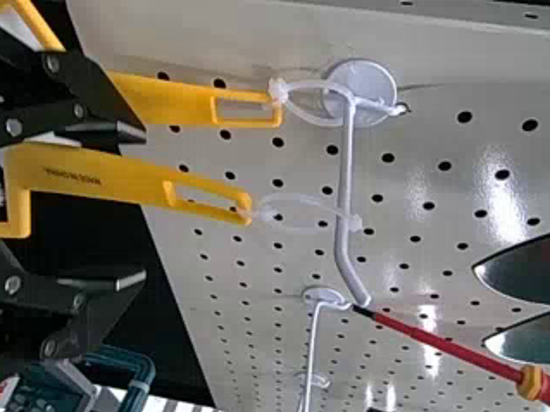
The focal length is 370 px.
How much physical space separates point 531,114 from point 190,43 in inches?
6.18

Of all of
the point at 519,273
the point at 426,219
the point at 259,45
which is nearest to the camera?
the point at 519,273

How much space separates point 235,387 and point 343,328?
243 mm

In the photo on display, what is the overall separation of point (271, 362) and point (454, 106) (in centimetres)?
34.9

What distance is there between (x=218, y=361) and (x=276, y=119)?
36.1 cm

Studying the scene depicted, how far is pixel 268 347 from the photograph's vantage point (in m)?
0.390

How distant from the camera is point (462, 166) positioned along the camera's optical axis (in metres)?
0.184

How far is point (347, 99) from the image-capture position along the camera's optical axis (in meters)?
0.160

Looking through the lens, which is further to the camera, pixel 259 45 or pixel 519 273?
pixel 259 45

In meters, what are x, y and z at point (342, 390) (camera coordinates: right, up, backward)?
(0.082, -0.225, -0.448)

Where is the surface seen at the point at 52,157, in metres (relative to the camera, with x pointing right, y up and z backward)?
(-0.078, 0.017, -0.135)

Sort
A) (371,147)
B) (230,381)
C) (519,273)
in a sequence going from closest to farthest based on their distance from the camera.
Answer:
(519,273) → (371,147) → (230,381)

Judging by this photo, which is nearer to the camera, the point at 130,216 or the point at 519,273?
the point at 519,273

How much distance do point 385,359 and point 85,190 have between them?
323 mm

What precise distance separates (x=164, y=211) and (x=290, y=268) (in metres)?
0.099

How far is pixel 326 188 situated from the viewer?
0.721ft

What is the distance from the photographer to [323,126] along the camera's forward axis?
0.612ft

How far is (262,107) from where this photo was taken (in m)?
0.170

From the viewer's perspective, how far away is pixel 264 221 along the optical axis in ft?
0.814

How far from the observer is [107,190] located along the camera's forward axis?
0.455 feet

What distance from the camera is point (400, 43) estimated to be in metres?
0.151

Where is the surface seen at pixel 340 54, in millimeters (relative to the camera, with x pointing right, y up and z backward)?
(28, 66, -160)

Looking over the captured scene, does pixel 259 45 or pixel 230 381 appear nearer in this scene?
pixel 259 45
